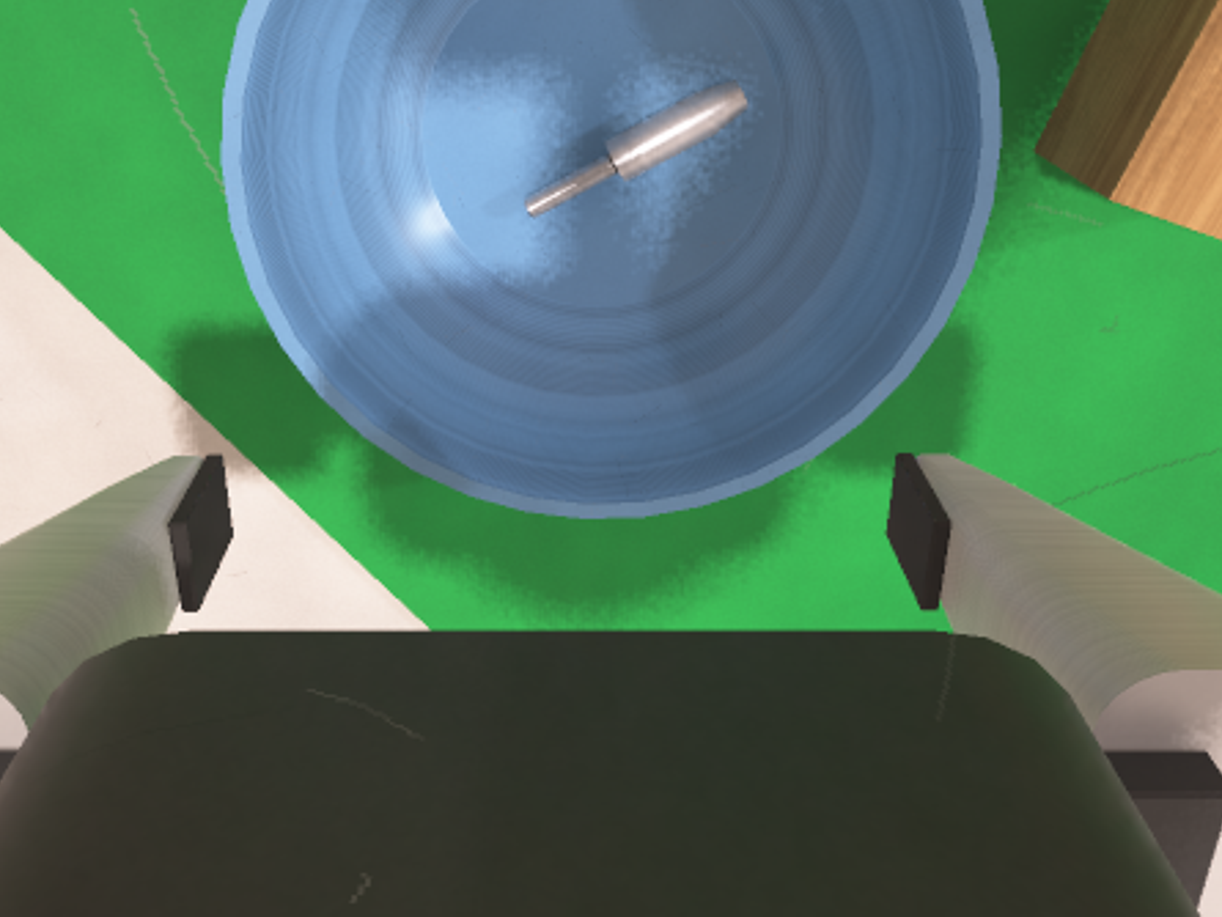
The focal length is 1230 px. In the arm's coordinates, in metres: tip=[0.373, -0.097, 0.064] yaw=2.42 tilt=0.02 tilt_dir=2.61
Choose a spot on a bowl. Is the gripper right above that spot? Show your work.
Bowl: at (652, 275)
Where the gripper would land: (552, 307)
Gap right in the image: about 0.020 m
Gap up in the image: about 0.007 m
Image right, in the arm's axes = (cos(yaw), sin(yaw)) = (cos(2.42), sin(2.42)) = (-0.751, 0.661)
Image up, in the arm's axes = (-sin(yaw), cos(yaw)) = (-0.661, -0.751)
Move = gap right * image right + gap up * image up = 0.020 * (-0.751, 0.661) + 0.007 * (-0.661, -0.751) = (-0.020, 0.008) m
Goal = tip + move = (0.373, -0.097) + (-0.020, 0.008) = (0.353, -0.089) m
Length of the move = sqrt((-0.020)^2 + 0.008^2) = 0.022 m
Lined up (within 0.02 m)? 0.022 >= 0.02, so no
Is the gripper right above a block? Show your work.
Block: at (1217, 111)
Where the gripper would land: (552, 307)
Gap right in the image: about 0.104 m
Gap up in the image: about 0.042 m
Image right, in the arm's axes = (cos(yaw), sin(yaw)) = (cos(2.42), sin(2.42)) = (-0.751, 0.661)
Image up, in the arm's axes = (-sin(yaw), cos(yaw)) = (-0.661, -0.751)
Move = gap right * image right + gap up * image up = 0.104 * (-0.751, 0.661) + 0.042 * (-0.661, -0.751) = (-0.106, 0.037) m
Goal = tip + move = (0.373, -0.097) + (-0.106, 0.037) = (0.267, -0.060) m
Length of the move = sqrt((-0.106)^2 + 0.037^2) = 0.112 m
Lined up (within 0.02 m)? 0.112 >= 0.02, so no
